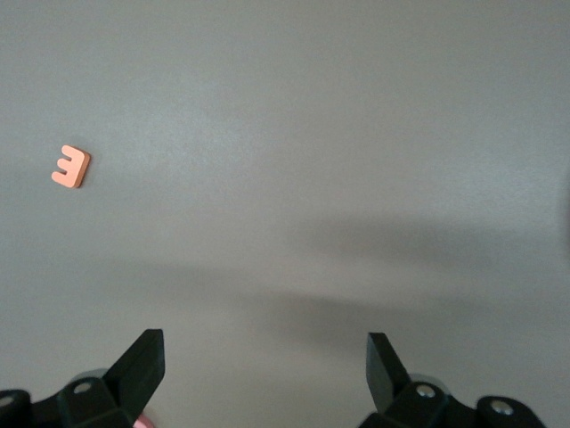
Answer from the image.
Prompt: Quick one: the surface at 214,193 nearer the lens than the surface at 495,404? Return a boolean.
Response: False

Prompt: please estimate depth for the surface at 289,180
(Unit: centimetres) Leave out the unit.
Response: 27.9

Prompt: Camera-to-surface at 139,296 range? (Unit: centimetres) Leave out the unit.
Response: 29.3

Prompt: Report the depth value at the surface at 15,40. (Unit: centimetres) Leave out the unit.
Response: 27.8

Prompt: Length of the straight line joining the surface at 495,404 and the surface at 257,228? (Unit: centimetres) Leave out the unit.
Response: 20.9

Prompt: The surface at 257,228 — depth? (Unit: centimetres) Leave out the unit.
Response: 28.3

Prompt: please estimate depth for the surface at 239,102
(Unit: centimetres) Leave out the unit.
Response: 27.5

